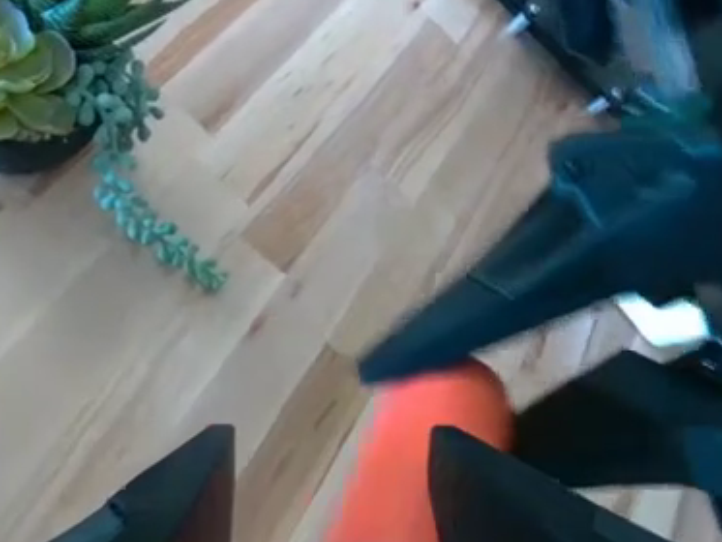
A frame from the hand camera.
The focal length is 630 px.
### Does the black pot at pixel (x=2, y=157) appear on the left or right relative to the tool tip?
Left.

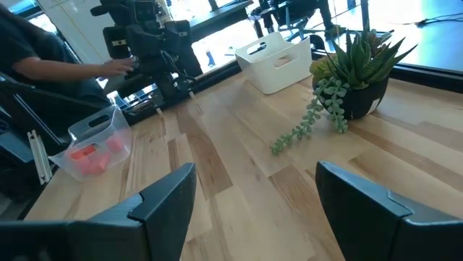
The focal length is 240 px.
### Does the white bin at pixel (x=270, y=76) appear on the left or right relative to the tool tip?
Right.

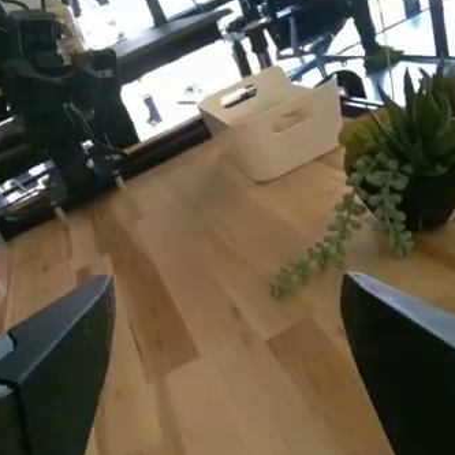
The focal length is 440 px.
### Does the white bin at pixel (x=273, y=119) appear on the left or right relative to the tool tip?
Right.

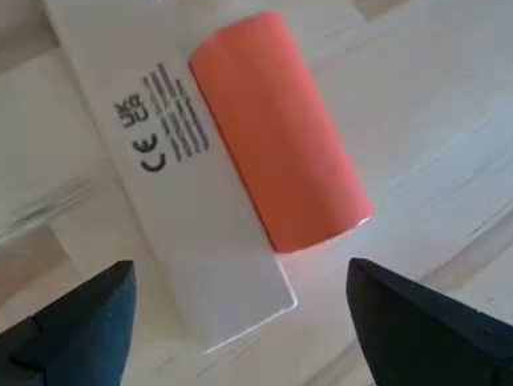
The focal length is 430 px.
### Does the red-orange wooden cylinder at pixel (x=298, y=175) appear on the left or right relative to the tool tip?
Right.

